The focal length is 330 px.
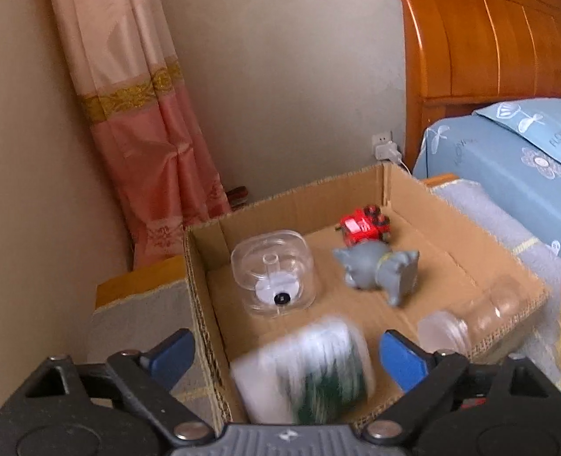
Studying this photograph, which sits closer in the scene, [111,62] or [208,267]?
[208,267]

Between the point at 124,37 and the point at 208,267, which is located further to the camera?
the point at 124,37

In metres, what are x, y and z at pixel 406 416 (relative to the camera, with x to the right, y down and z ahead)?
(0.026, 0.039, 0.056)

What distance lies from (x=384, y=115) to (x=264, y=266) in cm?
99.9

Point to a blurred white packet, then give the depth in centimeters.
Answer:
(305, 374), 19.5 centimeters

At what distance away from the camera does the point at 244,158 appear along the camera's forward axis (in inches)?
41.28

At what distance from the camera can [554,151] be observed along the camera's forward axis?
0.662 metres

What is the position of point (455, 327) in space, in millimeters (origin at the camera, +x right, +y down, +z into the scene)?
(119, 66, 194)

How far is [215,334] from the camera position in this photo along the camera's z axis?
249 millimetres

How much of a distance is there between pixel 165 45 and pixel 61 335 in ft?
1.912

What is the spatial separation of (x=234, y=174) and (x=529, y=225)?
87.4 cm

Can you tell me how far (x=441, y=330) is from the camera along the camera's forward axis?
200mm

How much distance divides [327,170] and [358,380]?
3.346ft

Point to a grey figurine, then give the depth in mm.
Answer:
(376, 268), 273 mm

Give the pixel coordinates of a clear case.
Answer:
(274, 273)

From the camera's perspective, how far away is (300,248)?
12.05 inches

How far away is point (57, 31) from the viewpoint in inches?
18.39

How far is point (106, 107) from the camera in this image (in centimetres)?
54.0

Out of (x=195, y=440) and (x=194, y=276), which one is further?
(x=194, y=276)

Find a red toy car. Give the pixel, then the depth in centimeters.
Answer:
(365, 224), 33.6 centimeters

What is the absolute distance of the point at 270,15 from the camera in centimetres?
82.0
